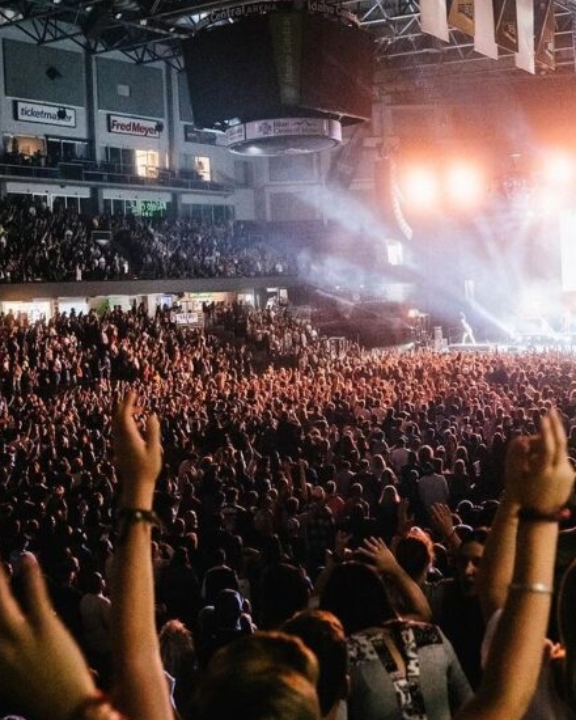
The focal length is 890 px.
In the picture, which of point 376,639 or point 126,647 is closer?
point 126,647

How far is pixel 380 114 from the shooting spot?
3445 cm

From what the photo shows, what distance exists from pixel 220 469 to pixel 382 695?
692 cm

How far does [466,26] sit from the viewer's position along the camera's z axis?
50.9ft

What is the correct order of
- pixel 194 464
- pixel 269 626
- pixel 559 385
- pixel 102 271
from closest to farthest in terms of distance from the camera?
pixel 269 626 < pixel 194 464 < pixel 559 385 < pixel 102 271

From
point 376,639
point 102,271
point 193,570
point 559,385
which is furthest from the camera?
point 102,271

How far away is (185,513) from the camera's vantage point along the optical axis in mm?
8297

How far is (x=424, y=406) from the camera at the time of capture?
13061 mm

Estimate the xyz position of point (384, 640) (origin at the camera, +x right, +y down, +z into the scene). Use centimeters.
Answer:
(31, 91, 292)

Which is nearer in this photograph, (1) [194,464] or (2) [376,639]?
(2) [376,639]

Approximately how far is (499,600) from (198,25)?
1176 inches

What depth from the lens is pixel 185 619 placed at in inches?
233

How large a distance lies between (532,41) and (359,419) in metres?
9.90

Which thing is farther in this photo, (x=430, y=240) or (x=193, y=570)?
(x=430, y=240)

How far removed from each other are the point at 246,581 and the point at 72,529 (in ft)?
6.16

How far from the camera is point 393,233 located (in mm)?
37349

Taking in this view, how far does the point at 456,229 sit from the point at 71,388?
817 inches

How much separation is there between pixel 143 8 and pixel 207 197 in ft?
37.5

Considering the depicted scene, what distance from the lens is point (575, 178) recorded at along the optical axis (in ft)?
79.3

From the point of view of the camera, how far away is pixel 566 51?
28375mm

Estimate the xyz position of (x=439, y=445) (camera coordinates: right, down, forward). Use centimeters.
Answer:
(186, 105, 1099)

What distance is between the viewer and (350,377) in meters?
18.3

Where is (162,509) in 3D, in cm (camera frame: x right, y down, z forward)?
(-105, 126, 761)
